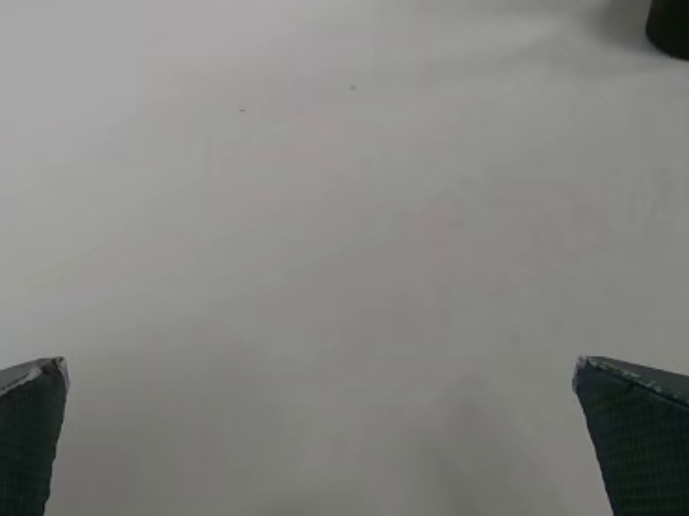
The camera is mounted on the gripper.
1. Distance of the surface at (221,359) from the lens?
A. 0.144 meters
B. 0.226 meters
A
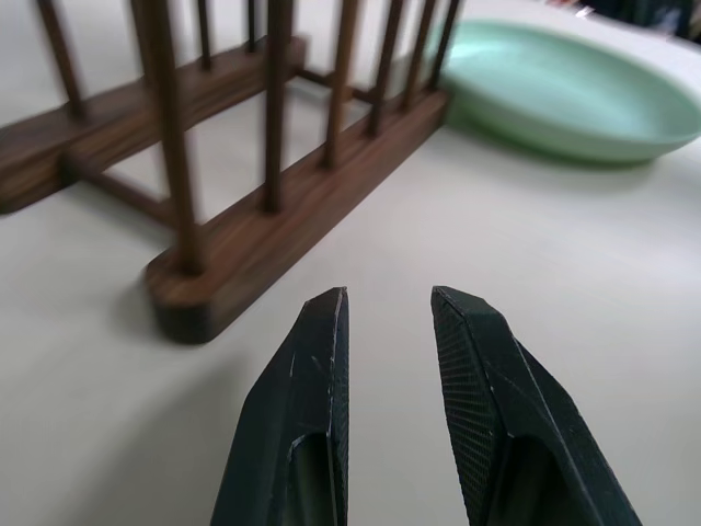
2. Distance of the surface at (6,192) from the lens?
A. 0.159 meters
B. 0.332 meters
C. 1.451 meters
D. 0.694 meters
A
